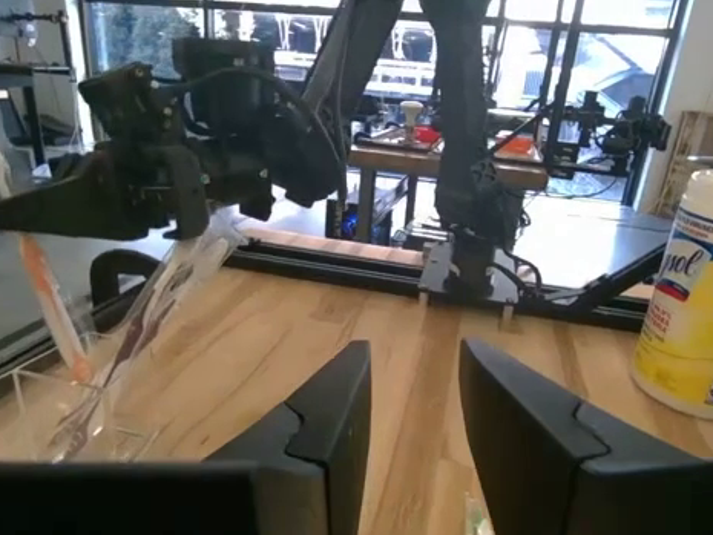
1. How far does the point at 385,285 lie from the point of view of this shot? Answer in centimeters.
66.1 centimeters, roughly.
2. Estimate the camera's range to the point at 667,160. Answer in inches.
Approximately 148.5 inches.
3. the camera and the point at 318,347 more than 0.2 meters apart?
Yes
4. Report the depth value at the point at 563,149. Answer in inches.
I'd estimate 82.5 inches.
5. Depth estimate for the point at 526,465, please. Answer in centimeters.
Estimated at 7.1 centimeters.
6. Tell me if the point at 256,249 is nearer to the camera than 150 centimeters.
Yes
